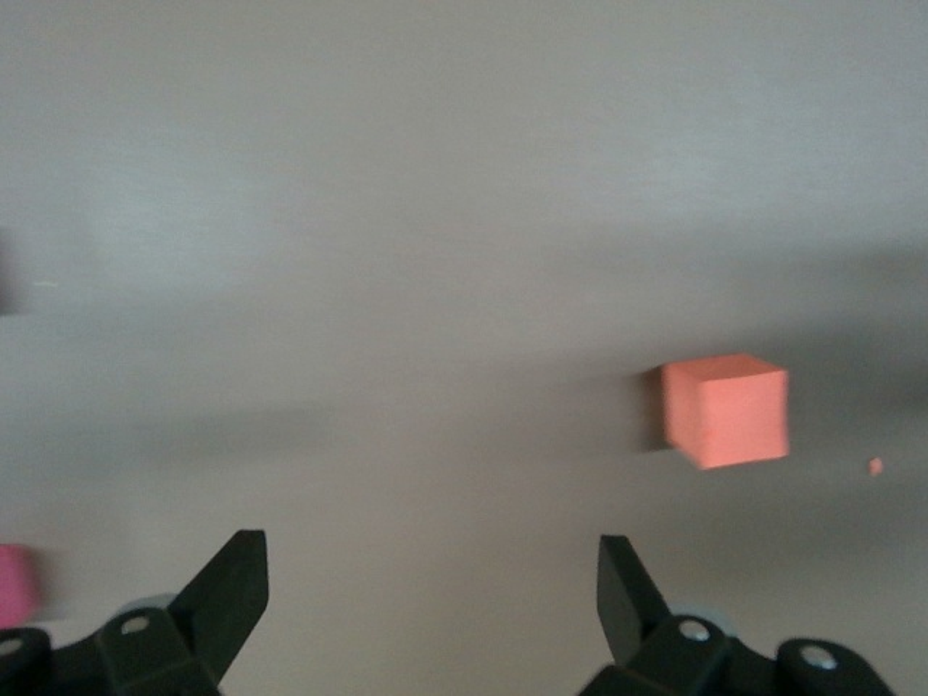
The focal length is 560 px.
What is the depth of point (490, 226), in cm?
39.8
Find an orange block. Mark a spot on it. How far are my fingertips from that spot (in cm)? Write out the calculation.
Where the fingertips would meet: pixel (433, 566), depth ~ 16.4 cm
Orange block: pixel (727, 399), depth ~ 36.3 cm
Forward = object depth - fingertip depth = 36.3 - 16.4 = 19.9 cm
Right of the fingertips ~ 17.8 cm
Down from the fingertips ~ -3.3 cm
Total distance = sqrt(forward**2 + right**2 + down**2) = sqrt(19.9**2 + 17.8**2 + (-3.3)**2) = 26.9 cm
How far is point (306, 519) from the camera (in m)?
0.44
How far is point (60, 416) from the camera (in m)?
0.41
